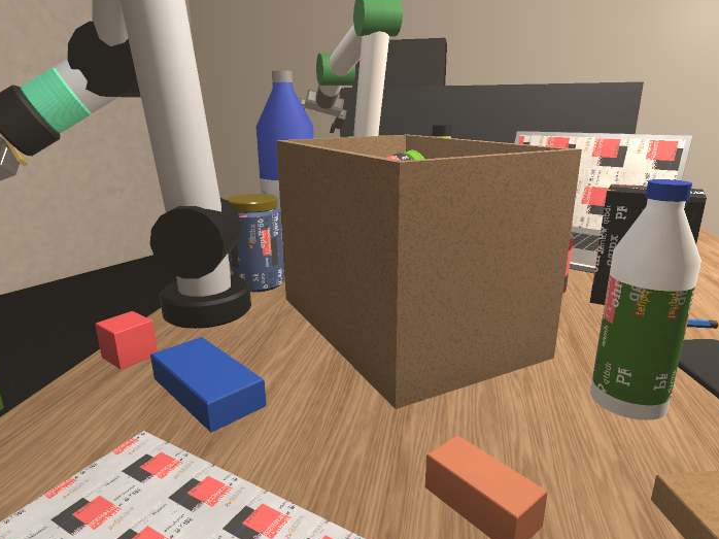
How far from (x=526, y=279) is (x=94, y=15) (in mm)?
586

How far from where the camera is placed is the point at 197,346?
495mm

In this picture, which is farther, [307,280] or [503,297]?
[307,280]

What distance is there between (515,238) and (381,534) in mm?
275

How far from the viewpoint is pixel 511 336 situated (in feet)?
1.597

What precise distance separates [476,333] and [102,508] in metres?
0.332

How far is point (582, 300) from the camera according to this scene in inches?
26.84

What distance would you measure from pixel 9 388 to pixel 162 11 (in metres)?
2.285

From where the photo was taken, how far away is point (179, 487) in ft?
1.156

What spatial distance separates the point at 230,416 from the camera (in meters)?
0.420

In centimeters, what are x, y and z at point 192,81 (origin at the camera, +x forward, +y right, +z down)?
(55.2, -19.0, -21.3)

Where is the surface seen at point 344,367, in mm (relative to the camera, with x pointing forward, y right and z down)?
(513, -15, 104)

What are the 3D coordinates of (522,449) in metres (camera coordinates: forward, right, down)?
(0.389, 0.130, 0.144)

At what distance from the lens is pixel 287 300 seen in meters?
0.688

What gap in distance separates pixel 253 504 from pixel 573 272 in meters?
0.640

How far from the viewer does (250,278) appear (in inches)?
27.92

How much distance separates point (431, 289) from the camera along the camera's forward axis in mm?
422

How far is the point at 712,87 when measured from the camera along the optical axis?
2133mm

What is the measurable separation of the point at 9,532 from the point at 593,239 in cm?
94.3
